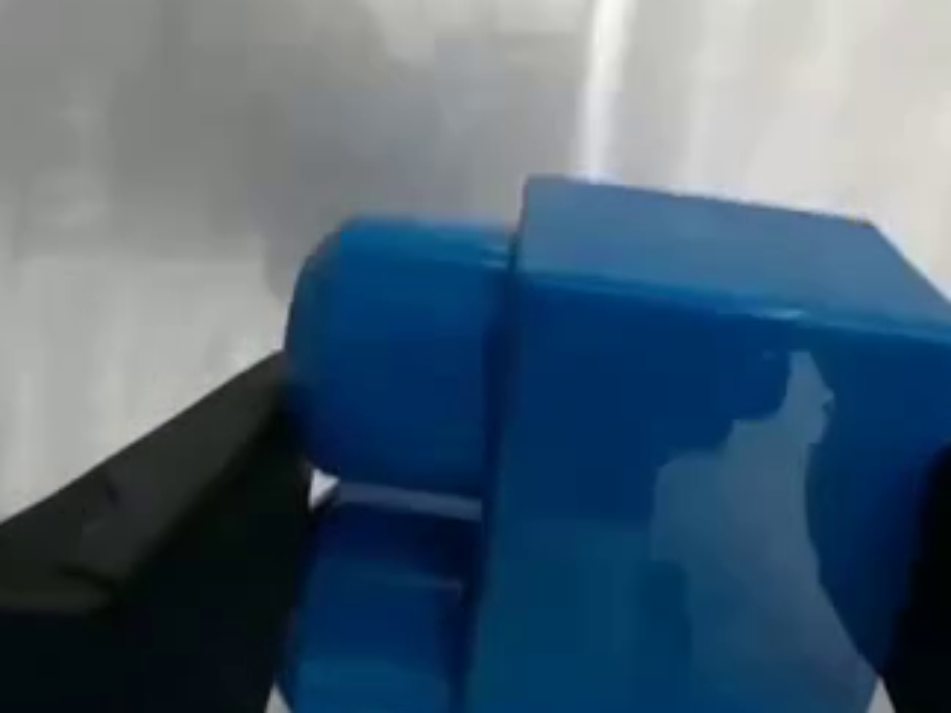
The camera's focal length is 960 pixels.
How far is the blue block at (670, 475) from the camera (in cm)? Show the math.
True size ≈ 5.1 cm
Opposite edges: (353, 475), (923, 475)
Apparent size = 923 − 353 = 570 px
Distance from the camera = focal length × true size ÷ apparent size = 960 × 5.1 ÷ 570 = 8.6 cm
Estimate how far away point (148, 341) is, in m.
0.159
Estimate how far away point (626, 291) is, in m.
0.079
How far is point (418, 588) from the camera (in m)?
0.093
